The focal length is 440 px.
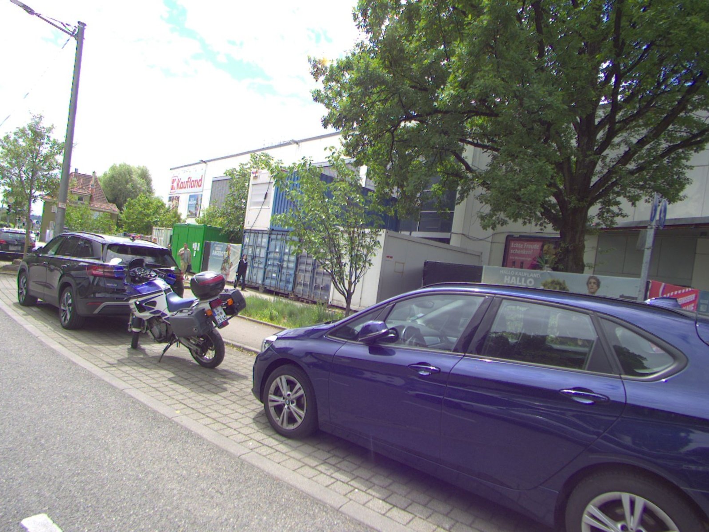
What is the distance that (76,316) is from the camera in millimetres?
7095

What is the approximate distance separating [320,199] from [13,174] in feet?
47.7

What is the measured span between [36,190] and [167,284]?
14.7 m

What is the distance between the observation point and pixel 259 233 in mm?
20776

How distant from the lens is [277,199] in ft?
65.6

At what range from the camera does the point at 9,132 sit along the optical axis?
615 inches

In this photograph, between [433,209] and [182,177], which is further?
[182,177]

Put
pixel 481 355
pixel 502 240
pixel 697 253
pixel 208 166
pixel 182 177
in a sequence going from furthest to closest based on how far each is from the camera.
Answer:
pixel 182 177 > pixel 208 166 > pixel 502 240 > pixel 697 253 > pixel 481 355

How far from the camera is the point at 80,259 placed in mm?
7356

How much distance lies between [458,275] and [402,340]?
28.3 feet

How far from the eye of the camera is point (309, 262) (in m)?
17.6

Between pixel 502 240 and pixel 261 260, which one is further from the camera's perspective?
pixel 502 240

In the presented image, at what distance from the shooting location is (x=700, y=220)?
55.7 ft

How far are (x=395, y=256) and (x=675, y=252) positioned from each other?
42.4 ft

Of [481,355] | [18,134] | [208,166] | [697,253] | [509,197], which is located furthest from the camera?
[208,166]

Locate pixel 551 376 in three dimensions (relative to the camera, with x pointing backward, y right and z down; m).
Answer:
(-4.12, 1.83, 1.00)

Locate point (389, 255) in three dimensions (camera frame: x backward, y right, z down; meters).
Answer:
(-14.93, 1.19, -0.34)

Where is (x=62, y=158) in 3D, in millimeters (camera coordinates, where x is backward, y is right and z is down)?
(-15281, -10370, -3681)

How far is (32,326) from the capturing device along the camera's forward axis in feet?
23.6

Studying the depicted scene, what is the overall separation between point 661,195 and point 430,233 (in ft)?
61.0

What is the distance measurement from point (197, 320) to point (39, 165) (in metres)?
16.7

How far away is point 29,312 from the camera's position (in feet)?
27.7

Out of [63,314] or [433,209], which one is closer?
[63,314]
